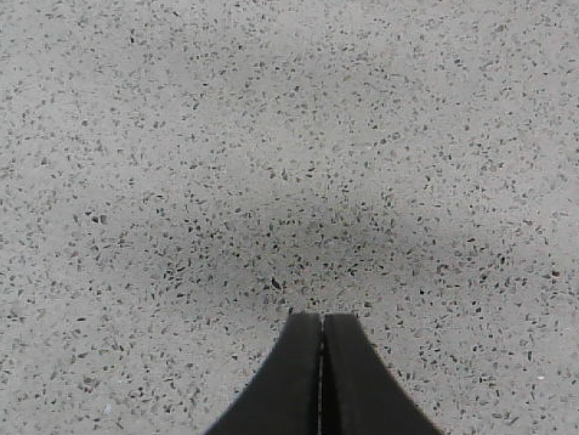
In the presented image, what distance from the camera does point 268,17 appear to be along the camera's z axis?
29.9cm

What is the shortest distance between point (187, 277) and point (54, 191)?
2.93 inches

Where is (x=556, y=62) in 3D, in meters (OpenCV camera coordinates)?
(0.128, -0.074, 0.281)

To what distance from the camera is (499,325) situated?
244 millimetres

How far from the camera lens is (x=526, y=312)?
9.65 inches

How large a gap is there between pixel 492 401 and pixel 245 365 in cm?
10.0

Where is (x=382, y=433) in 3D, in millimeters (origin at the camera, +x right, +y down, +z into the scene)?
(12, 27, 74)

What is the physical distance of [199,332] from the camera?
25.2cm

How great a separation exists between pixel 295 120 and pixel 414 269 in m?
0.089

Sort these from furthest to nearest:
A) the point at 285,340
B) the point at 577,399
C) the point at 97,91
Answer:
1. the point at 97,91
2. the point at 577,399
3. the point at 285,340

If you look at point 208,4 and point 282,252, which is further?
point 208,4

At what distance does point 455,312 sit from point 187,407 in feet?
0.380

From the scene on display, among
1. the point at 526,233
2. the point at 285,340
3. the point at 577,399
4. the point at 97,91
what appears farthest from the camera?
the point at 97,91

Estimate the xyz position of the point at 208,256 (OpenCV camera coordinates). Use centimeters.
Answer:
(-3.5, 1.7, 26.3)

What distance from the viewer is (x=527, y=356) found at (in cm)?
24.0

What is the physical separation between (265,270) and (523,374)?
0.114 metres

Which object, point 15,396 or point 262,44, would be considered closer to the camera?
point 15,396

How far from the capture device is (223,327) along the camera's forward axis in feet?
0.827

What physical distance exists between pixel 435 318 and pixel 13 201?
0.631ft

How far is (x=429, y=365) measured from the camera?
241mm

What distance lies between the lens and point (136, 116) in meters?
0.286

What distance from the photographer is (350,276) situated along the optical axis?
0.255 metres
